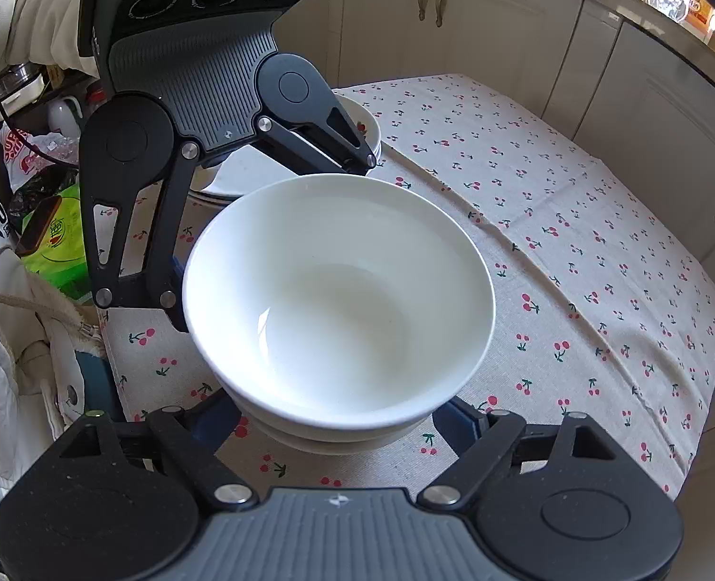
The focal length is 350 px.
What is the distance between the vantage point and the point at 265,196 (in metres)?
0.132

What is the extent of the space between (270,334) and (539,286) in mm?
209

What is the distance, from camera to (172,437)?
71 millimetres

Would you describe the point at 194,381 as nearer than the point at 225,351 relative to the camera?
No

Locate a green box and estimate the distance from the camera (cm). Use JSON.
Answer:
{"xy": [51, 241], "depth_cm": 50.8}

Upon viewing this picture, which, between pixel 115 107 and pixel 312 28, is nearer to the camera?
pixel 115 107

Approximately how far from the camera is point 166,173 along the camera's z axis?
126 millimetres

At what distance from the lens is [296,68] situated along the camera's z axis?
0.155 meters

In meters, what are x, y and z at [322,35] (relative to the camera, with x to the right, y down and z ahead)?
(-0.114, -0.941, 1.048)

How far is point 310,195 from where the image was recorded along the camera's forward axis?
14.0 cm

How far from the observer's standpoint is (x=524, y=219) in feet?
0.966

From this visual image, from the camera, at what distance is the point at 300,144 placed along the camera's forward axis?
0.164 m

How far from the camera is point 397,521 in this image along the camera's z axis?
0.047 m

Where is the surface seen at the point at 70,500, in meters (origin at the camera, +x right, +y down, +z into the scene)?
(-0.051, 0.037, 0.039)

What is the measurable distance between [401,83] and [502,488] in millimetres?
520

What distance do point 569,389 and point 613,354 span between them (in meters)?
0.059

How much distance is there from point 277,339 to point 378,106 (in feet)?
1.182

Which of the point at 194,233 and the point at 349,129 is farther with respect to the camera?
the point at 194,233
